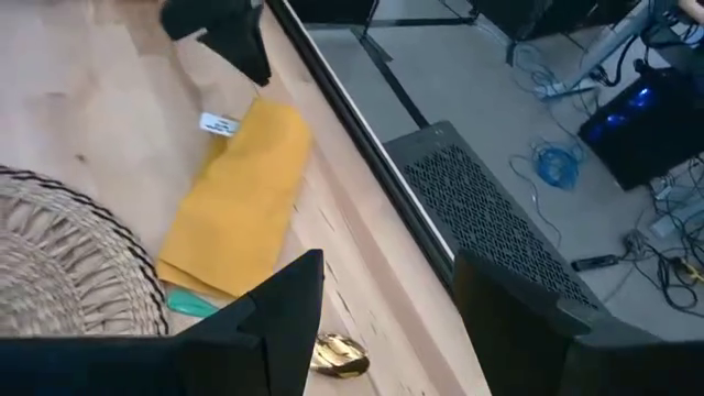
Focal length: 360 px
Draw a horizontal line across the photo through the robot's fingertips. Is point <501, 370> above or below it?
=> below
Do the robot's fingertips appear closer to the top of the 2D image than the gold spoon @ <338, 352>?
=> yes
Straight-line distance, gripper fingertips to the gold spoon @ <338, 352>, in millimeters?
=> 271
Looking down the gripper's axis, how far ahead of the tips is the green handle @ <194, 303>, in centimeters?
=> 19.1
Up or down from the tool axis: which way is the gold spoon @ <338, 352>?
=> down
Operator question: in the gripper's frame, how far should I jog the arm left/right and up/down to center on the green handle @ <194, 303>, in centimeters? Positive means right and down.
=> -16.6, 15.9
